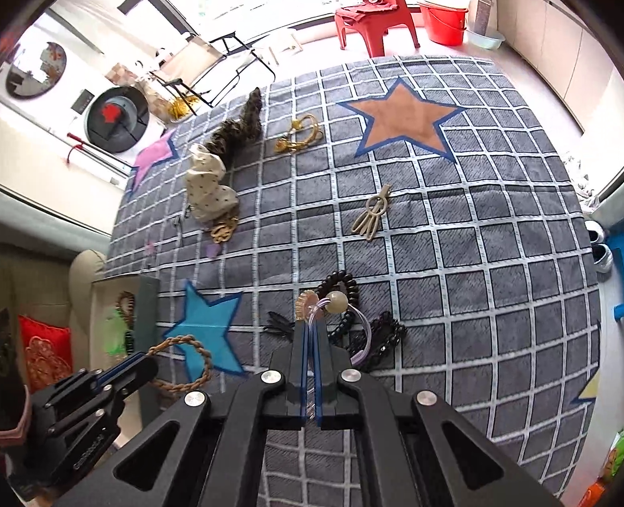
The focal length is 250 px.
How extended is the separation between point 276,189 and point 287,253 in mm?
79

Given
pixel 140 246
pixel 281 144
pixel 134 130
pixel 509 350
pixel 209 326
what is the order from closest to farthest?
pixel 509 350 → pixel 209 326 → pixel 281 144 → pixel 140 246 → pixel 134 130

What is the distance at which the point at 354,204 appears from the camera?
229 mm

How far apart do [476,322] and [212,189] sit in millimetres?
294

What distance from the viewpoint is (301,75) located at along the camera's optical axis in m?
0.331

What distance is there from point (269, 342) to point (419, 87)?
1.173ft

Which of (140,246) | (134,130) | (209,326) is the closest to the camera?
(209,326)

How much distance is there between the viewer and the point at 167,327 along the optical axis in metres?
0.267

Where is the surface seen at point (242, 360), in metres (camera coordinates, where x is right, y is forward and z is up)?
(-0.069, 0.220, -0.105)

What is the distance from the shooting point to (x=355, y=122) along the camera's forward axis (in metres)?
0.261

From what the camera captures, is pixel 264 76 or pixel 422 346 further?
pixel 264 76

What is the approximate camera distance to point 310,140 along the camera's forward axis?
267 mm

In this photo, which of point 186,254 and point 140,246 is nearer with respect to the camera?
point 186,254

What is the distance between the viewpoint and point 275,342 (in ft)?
0.705

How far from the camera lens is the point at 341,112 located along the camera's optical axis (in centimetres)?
27.3

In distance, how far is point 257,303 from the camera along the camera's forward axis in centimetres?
23.3

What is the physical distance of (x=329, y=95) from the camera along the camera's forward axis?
29.4 cm

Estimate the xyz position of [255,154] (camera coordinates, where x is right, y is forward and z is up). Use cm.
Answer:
(-7.2, 29.6, 12.9)

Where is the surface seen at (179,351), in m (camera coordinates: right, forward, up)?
(-0.161, 0.250, -0.117)

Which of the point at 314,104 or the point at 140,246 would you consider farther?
the point at 140,246

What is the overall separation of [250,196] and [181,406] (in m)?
0.249

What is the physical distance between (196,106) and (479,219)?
78.39 inches

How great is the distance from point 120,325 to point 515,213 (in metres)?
0.545
